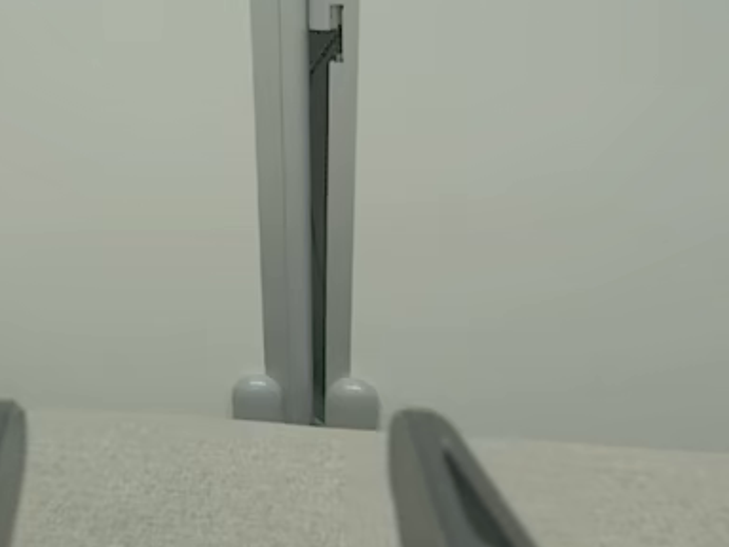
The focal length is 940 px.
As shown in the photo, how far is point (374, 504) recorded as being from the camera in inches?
13.12

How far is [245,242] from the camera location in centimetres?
65.2

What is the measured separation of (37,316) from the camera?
26.94 inches

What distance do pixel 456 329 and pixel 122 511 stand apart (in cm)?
38.0

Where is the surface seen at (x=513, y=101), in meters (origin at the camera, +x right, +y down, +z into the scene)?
(0.088, -0.104, 0.606)

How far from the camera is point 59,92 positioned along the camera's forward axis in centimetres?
62.5

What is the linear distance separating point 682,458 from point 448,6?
31.7cm

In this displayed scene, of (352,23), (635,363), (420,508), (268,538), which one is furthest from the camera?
(635,363)

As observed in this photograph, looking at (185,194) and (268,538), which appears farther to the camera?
(185,194)

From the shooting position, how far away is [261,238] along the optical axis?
25.59 inches

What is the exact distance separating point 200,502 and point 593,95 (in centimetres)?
38.7

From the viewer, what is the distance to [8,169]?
64.7cm

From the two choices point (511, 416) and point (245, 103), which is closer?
point (245, 103)

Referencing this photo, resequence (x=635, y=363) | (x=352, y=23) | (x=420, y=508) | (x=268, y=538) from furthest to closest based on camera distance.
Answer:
(x=635, y=363), (x=352, y=23), (x=268, y=538), (x=420, y=508)

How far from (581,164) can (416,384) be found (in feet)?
0.61

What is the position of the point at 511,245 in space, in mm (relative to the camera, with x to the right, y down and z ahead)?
(94, -17, 638)

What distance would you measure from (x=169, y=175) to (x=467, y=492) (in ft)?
1.87

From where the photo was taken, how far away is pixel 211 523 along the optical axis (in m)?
0.31

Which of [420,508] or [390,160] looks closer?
[420,508]

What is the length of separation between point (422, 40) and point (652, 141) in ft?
0.50

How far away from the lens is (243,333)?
675 millimetres

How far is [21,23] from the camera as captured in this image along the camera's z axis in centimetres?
61.2

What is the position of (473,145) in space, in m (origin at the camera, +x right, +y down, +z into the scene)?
(0.066, -0.080, 0.618)
